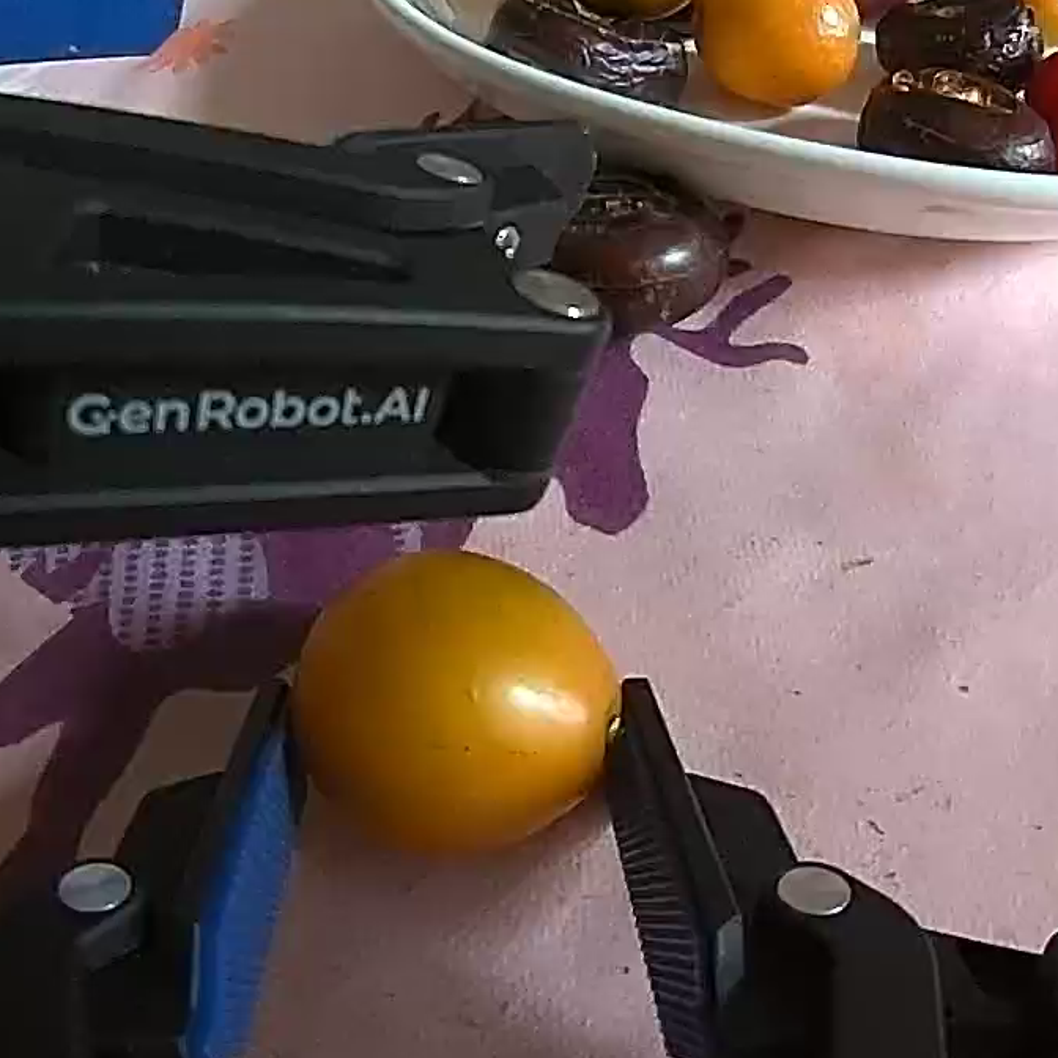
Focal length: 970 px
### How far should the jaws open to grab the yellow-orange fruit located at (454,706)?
1.5 inches

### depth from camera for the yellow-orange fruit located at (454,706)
4.0 inches

